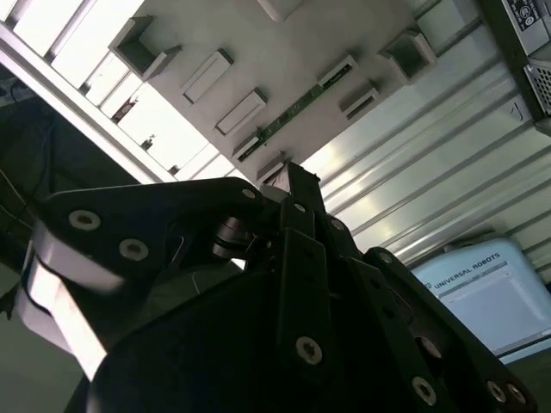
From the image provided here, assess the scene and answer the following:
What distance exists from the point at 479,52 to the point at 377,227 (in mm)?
206

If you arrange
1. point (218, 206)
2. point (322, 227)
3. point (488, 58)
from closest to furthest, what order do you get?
1. point (218, 206)
2. point (322, 227)
3. point (488, 58)

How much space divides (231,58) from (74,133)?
44.07 inches

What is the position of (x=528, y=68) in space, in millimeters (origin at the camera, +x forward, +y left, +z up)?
(301, -227, 121)

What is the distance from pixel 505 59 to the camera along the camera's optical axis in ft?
0.97

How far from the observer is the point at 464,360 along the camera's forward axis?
0.09m

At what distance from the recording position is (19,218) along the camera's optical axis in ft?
4.57

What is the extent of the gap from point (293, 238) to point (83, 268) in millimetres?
54

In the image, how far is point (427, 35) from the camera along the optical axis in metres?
0.30

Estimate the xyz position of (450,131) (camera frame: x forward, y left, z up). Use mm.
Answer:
(346, -180, 74)

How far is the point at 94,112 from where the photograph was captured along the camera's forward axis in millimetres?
353

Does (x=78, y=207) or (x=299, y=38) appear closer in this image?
(x=78, y=207)

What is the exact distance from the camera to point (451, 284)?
407mm

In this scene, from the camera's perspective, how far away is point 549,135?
12.54 inches

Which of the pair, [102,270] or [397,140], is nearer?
[102,270]

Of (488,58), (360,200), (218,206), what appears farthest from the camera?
(360,200)

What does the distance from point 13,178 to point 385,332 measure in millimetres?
1609

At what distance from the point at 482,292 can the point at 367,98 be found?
287mm

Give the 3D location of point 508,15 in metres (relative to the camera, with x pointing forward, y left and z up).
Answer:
(0.277, -0.192, 0.154)

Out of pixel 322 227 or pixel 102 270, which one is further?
pixel 322 227

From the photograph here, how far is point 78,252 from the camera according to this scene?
68 millimetres

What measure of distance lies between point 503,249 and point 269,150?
0.929 ft

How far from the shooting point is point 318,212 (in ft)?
0.44
